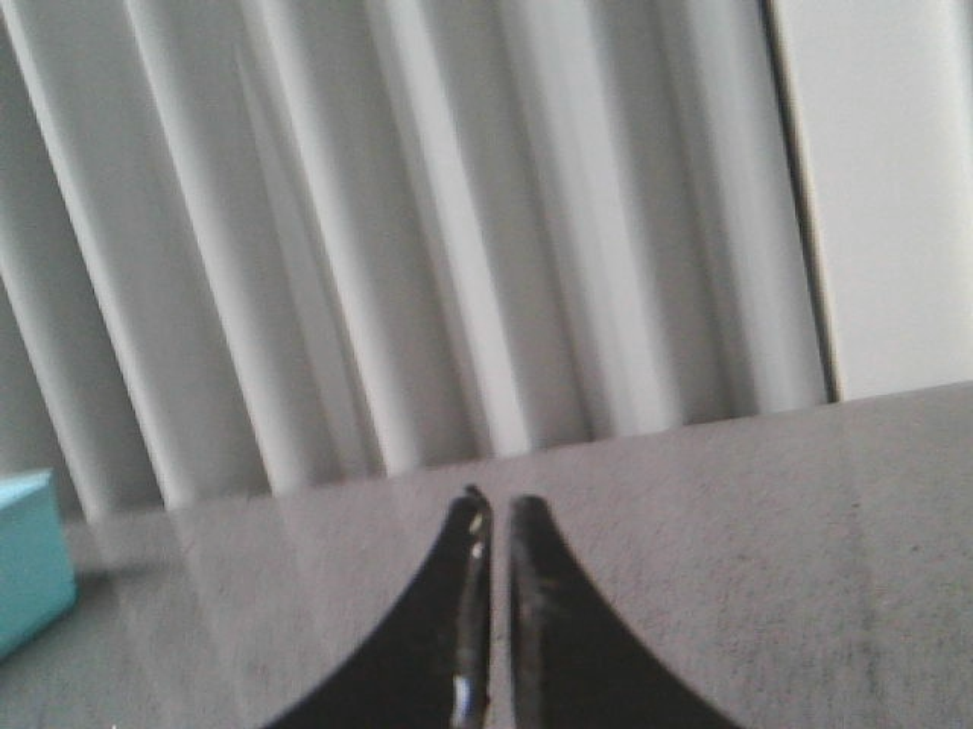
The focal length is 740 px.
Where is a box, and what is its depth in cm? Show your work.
Position in the image: (31, 553)
Edges: (38, 471), (38, 632)
Size in the image = 632 - 471 = 161 px
True size ≈ 12.0 cm
Distance = focal length * true size / size in the image = 740 * 12.0 / 161 = 55.2 cm
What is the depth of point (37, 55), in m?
0.676
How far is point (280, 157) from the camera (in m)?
0.706
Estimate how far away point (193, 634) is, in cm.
48.9
